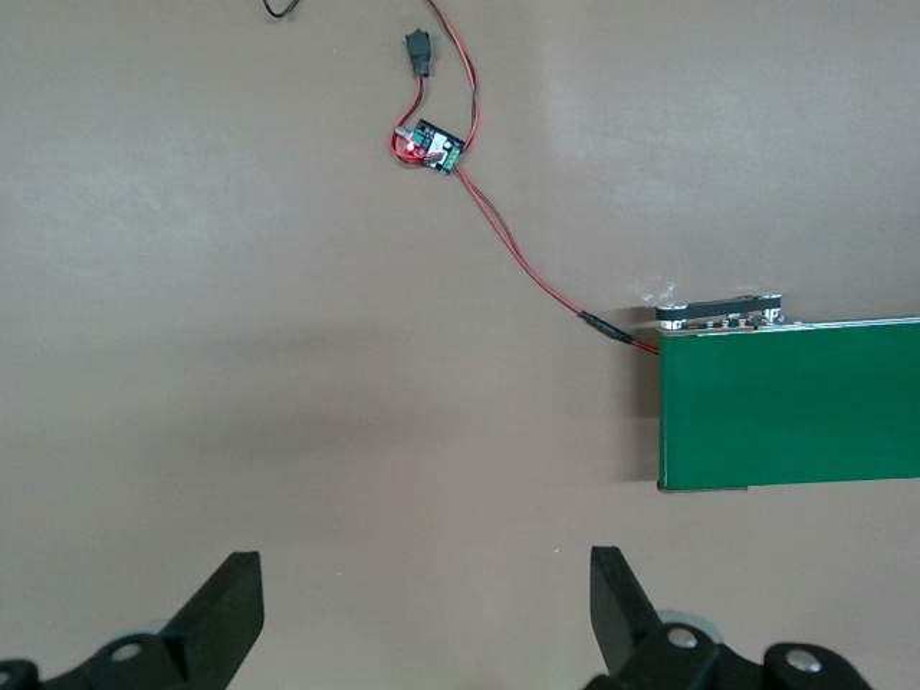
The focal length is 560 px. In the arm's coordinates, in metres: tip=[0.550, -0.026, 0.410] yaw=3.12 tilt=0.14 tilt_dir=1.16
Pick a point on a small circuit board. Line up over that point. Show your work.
Small circuit board: at (433, 140)
Spot straight below the gripper: (476, 322)
Offset right in the image: about -0.038 m
Offset up in the image: about 0.176 m
Image right, in the arm's axes = (cos(yaw), sin(yaw)) = (cos(3.12), sin(3.12)) = (-1.000, 0.022)
Image up, in the arm's axes = (-sin(yaw), cos(yaw)) = (-0.022, -1.000)
Move = offset right * image right + offset up * image up = -0.038 * (-1.000, 0.022) + 0.176 * (-0.022, -1.000) = (0.034, -0.177) m
New position = tip + move = (0.550, -0.026) + (0.034, -0.177) = (0.584, -0.203) m
Distance to move = sqrt(0.034^2 + (-0.177)^2) = 0.180 m
Already lined up (within 0.02 m)? 0.180 >= 0.02, so no
